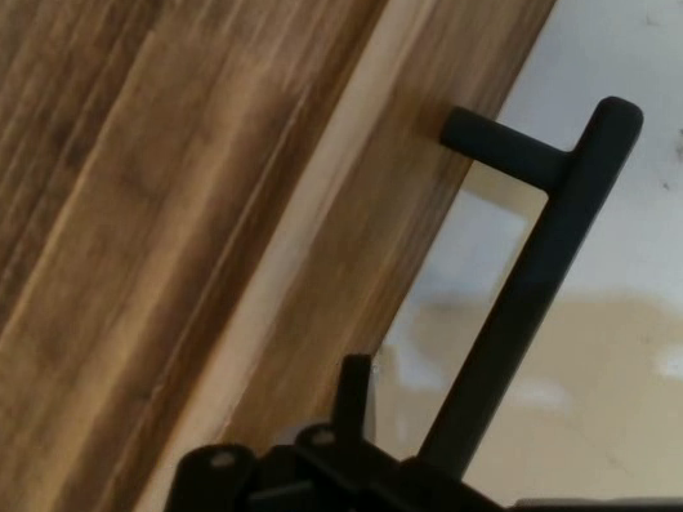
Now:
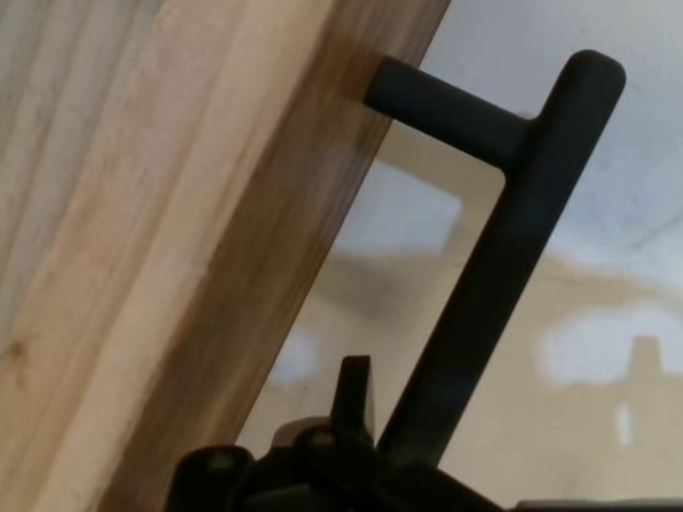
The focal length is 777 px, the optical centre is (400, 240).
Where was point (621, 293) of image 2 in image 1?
out of view
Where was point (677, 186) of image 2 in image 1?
out of view
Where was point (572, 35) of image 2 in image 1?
out of view
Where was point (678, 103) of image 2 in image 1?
out of view
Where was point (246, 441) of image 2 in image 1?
out of view
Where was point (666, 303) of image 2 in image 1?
out of view
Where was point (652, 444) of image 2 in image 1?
out of view
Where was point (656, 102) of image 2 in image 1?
out of view
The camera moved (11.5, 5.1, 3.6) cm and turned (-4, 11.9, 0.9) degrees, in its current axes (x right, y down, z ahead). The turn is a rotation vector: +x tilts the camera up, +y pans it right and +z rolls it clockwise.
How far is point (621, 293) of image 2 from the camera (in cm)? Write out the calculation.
Same point in image 1: out of view, so can't triangulate
Depth by eye ≈ 24.7 cm
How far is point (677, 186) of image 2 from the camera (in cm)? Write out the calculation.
Same point in image 1: out of view, so can't triangulate
Depth by eye ≈ 24.7 cm
